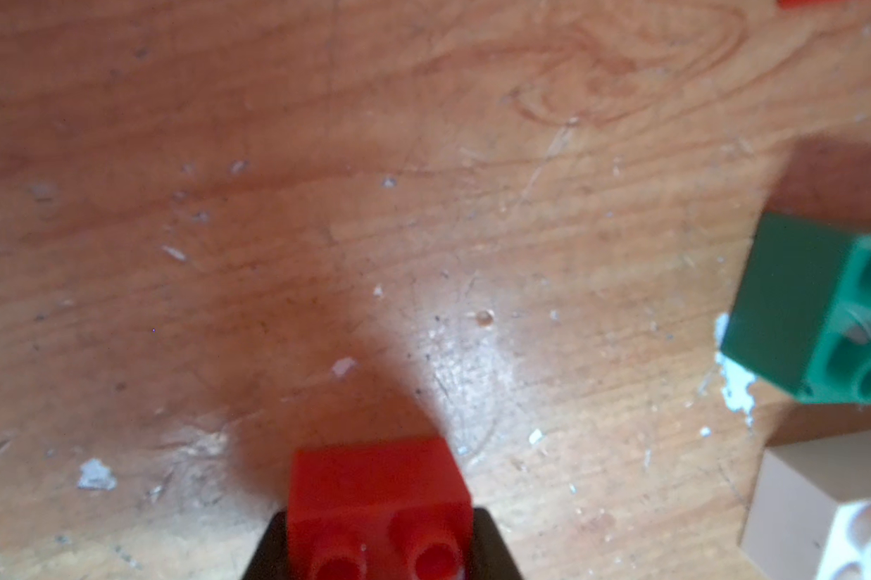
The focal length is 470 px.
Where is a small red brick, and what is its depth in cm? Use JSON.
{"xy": [379, 474], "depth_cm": 8.8}
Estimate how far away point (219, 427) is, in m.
0.090
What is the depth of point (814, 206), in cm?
10.1
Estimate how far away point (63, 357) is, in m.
0.081
